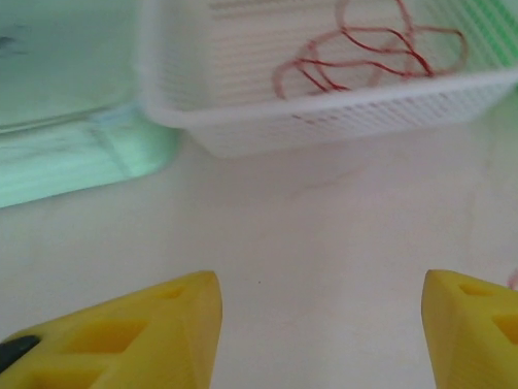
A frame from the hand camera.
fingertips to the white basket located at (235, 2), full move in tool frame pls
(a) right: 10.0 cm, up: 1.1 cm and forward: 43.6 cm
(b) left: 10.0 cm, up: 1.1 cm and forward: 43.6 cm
(b) left: 10.0 cm, up: 1.1 cm and forward: 43.6 cm
